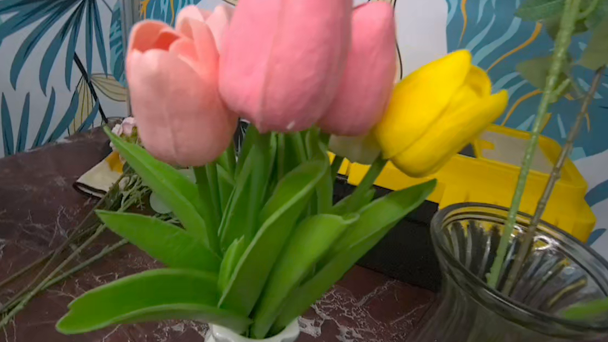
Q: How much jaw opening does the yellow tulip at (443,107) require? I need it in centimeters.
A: About 3.2 cm across.
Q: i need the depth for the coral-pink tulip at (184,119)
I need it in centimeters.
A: The coral-pink tulip at (184,119) sits about 10.7 cm away.
